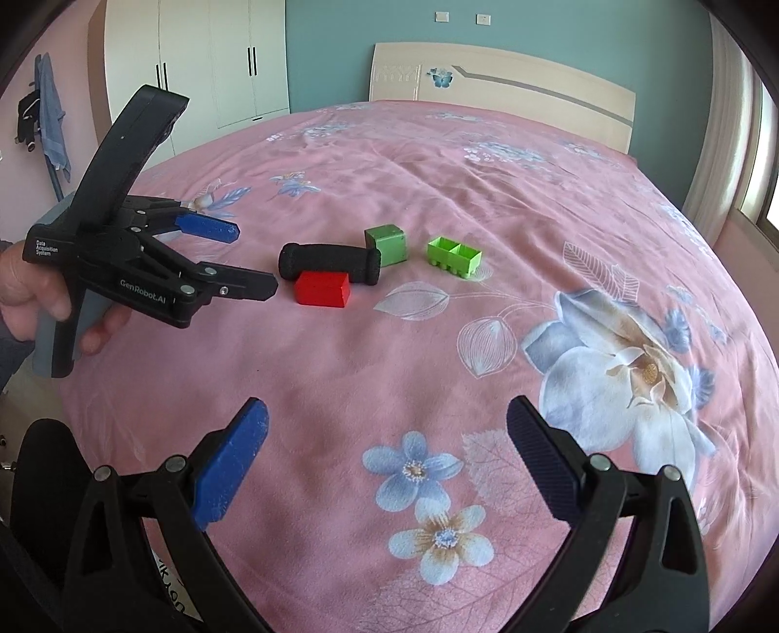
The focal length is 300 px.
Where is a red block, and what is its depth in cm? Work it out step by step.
Location: (323, 288)
Endpoints: (293, 288), (350, 290)
Size in the image = √((350 − 293)² + (290 − 288)²) = 57 px
Physical size ≈ 4.5 cm
Depth = focal length × physical size ÷ size in the image = 300 × 4.5 ÷ 57 = 23.7 cm
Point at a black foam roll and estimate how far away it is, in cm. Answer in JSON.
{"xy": [329, 262], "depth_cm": 23.6}
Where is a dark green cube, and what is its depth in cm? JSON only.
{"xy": [386, 245], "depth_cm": 26.0}
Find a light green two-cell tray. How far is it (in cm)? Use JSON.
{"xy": [454, 257], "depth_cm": 24.5}
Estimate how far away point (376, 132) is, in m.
0.75
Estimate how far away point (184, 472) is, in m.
0.06
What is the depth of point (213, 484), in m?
0.06
